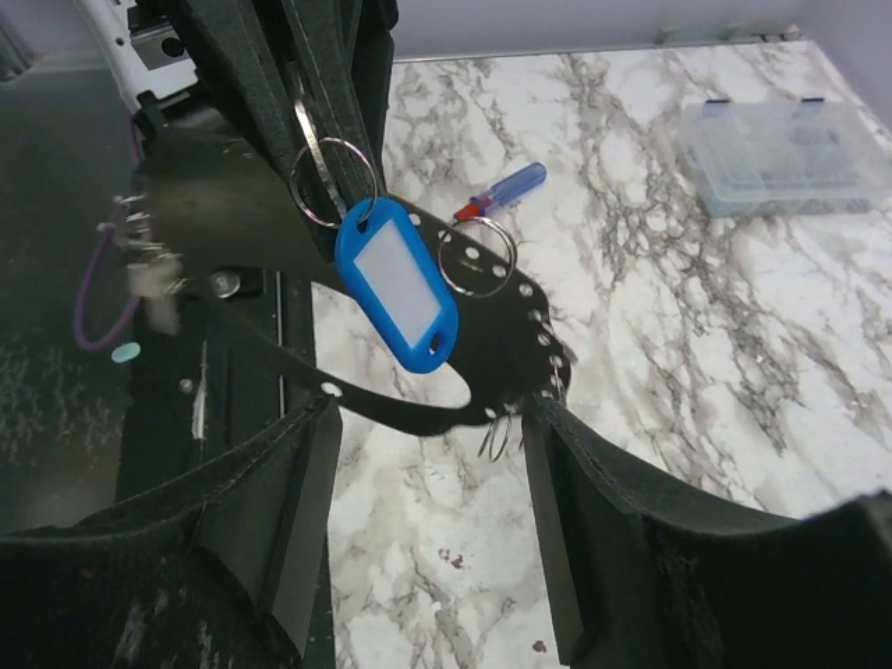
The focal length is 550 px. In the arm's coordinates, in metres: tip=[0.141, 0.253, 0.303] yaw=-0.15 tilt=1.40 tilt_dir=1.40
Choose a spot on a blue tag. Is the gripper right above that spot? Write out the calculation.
Blue tag: at (397, 286)
Spot straight below the gripper: (428, 410)
Error right in the image ≈ -0.008 m
Error up in the image ≈ 0.014 m
Image right, in the arm's axes = (cos(yaw), sin(yaw)) = (cos(-0.15), sin(-0.15)) = (0.989, -0.149)
Image up, in the arm's axes = (-sin(yaw), cos(yaw)) = (0.149, 0.989)
Move = error right · image right + error up · image up = -0.008 · (0.989, -0.149) + 0.014 · (0.149, 0.989) = (-0.006, 0.015) m
Target = tip + move = (0.141, 0.253) + (-0.006, 0.015) = (0.135, 0.268) m
Distance to move = √((-0.006)² + 0.015²) = 0.016 m
Lined up (within 0.02 m)? 0.016 < 0.02, so yes
